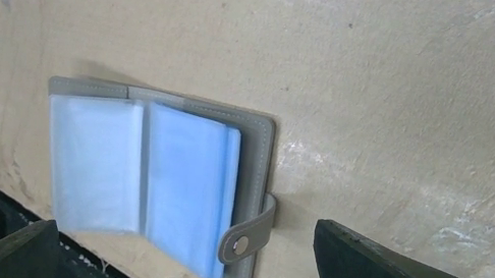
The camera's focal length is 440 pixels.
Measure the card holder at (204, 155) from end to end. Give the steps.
Actual span ≈ 14.0 cm
Edge pixels: (52, 156), (274, 206)
Span in pixels = √((274 − 52)² + (206 − 156)²) = 228 px
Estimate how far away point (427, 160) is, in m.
0.189
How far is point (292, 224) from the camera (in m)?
0.237
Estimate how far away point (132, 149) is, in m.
0.285
